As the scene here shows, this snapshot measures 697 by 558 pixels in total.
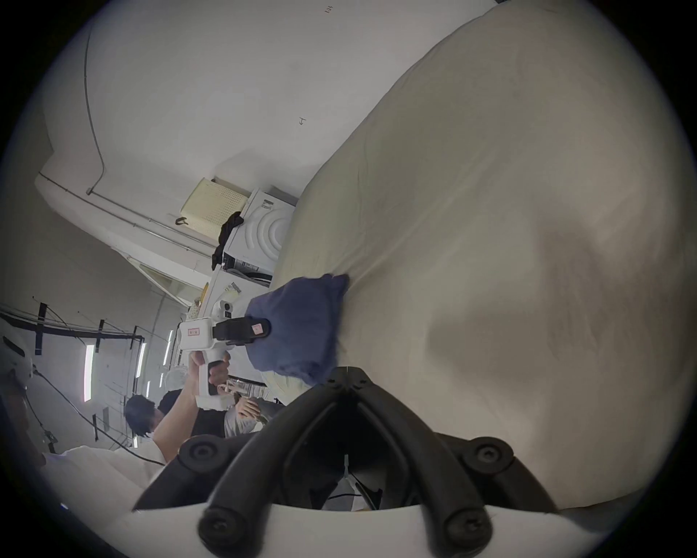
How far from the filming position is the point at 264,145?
109.7cm

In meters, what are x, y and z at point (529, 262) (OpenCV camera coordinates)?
(0.121, -0.011, 0.103)

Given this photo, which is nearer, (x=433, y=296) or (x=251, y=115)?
(x=433, y=296)

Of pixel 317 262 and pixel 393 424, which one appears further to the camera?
pixel 317 262

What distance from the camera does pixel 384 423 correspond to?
6.1cm

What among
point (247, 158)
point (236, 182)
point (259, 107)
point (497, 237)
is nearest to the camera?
point (497, 237)

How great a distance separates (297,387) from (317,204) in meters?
0.63

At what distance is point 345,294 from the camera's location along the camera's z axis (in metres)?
0.31

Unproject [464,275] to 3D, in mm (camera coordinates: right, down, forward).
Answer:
(93, -3, 150)

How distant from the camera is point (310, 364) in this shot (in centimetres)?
28.3

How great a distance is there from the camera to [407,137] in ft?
1.03

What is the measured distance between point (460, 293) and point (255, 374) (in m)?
1.21

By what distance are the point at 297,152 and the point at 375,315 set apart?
129.6 centimetres

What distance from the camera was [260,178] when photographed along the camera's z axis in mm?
1385

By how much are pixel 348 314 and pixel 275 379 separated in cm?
35.1

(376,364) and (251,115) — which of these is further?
(251,115)

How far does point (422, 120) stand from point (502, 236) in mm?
302

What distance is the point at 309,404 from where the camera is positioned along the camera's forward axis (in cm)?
7.2

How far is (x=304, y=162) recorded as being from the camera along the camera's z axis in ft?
3.98

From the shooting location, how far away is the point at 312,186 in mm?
1073

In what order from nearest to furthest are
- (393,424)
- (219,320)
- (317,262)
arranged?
(393,424) → (219,320) → (317,262)

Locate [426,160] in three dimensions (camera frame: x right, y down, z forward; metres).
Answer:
(0.108, -0.166, 0.244)

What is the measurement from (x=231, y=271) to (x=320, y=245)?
0.90m
